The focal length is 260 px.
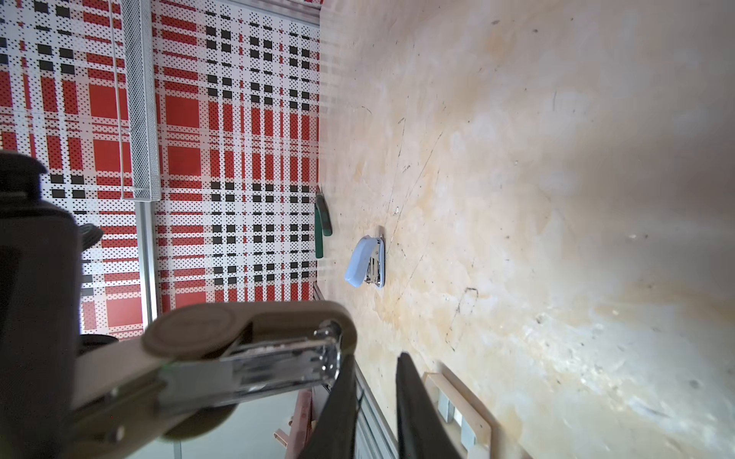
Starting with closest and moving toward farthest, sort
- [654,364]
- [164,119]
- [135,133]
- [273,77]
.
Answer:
1. [654,364]
2. [135,133]
3. [164,119]
4. [273,77]

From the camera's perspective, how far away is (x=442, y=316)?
0.215 m

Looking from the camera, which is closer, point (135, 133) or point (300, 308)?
point (300, 308)

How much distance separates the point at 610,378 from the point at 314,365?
4.85 inches

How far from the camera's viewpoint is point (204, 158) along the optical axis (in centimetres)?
68.4

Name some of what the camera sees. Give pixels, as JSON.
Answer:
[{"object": "grey-beige stapler", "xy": [246, 345]}]

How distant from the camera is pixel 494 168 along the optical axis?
0.535ft

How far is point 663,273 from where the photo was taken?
3.66 inches

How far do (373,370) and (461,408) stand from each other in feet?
0.659

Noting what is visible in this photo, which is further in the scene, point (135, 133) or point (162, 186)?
point (162, 186)

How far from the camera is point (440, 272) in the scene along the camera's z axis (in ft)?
0.712

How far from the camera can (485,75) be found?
6.68 inches

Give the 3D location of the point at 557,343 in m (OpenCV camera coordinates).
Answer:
(0.092, 0.056, 0.128)

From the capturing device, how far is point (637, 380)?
100mm

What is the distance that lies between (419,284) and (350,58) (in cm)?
38.9

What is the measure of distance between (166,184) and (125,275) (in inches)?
9.17

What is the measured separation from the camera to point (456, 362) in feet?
0.653

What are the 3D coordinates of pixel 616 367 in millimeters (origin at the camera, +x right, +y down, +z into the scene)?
(101, 55, 106)
